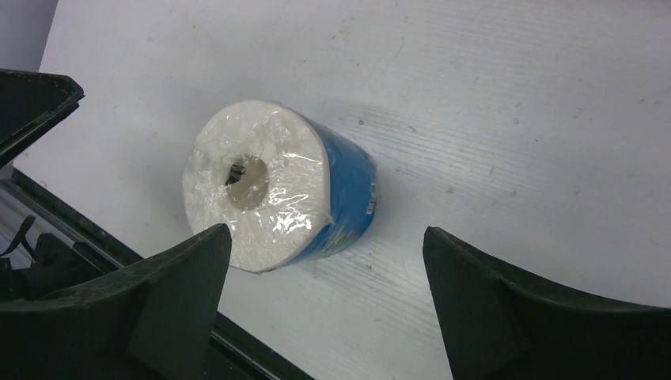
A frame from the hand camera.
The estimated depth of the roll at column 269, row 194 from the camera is 0.20 m.
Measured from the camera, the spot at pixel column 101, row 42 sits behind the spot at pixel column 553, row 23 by 0.22 m.
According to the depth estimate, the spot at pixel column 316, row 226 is 0.19 m from the camera.
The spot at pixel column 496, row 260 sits 0.10 m from the camera.
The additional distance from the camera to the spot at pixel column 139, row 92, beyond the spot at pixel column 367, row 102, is 0.12 m.
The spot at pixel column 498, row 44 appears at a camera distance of 0.25 m.
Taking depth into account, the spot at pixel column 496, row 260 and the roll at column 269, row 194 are 0.13 m apart.
